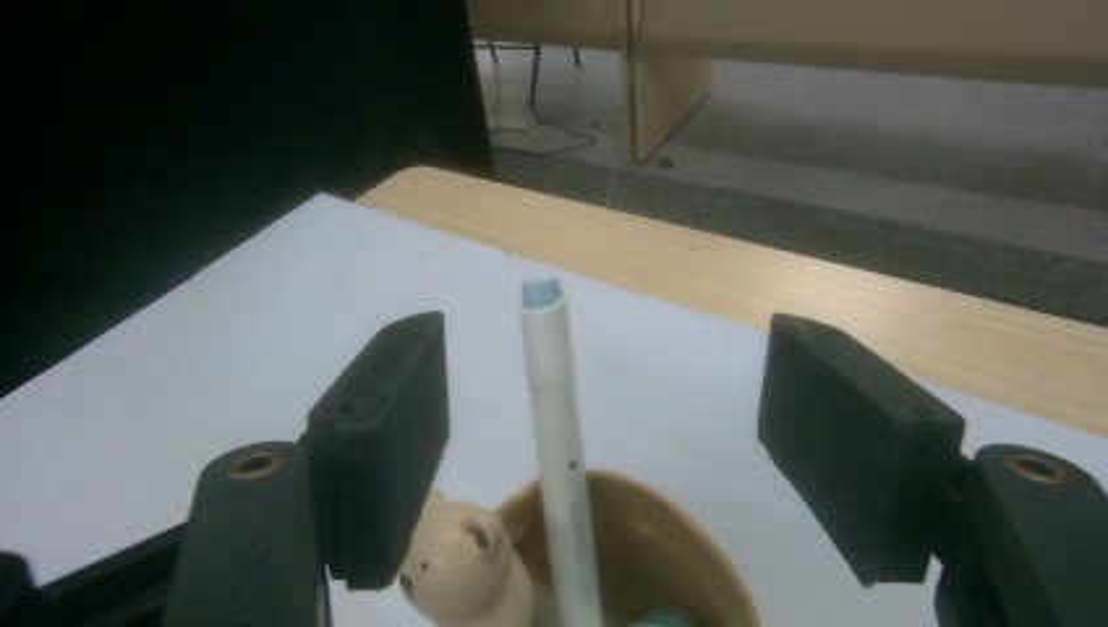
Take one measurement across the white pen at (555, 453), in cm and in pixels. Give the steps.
True span ≈ 1.0 cm
Edges: (538, 456), (580, 451)
Apparent span = √((580 − 538)² + (456 − 451)²) = 42 px
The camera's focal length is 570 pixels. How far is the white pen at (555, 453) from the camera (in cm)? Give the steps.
Distance = focal length × true span / apparent span = 570 × 1.0 / 42 = 13.6 cm
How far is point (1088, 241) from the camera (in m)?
1.270
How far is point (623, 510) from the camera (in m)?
0.162
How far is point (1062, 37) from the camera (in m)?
1.139
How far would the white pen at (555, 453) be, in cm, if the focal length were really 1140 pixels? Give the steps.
Distance = focal length × true span / apparent span = 1140 × 1.0 / 42 = 27.1 cm
